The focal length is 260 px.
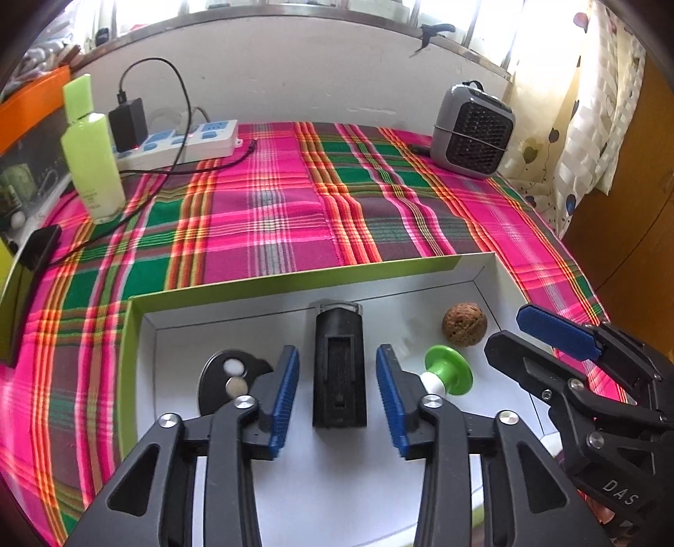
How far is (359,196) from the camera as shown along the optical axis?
0.239 m

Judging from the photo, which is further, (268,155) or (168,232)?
(268,155)

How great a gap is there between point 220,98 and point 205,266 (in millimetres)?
372

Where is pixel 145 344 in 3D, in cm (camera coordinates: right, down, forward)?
(-10.6, 3.3, 11.3)

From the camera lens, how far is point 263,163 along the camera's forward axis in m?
0.259

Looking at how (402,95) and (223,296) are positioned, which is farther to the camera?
(402,95)

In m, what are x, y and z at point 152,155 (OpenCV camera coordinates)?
(-0.218, -0.155, 0.221)

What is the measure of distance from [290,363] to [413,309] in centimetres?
9.6

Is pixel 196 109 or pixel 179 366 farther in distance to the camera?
pixel 196 109

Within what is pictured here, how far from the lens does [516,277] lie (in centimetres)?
20.9

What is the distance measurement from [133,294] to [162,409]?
0.085 m

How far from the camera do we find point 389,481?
0.103 meters

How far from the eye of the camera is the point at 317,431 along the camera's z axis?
11.6cm

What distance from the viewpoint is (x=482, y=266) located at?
0.178m

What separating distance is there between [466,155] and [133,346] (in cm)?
40.1

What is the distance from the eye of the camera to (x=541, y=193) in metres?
0.495

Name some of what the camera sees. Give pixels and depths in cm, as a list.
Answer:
- plaid-covered desk (294, 202): 21.2 cm
- black rectangular block (339, 370): 11.7 cm
- white box (421, 279): 16.6 cm

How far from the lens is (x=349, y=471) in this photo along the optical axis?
10.6cm
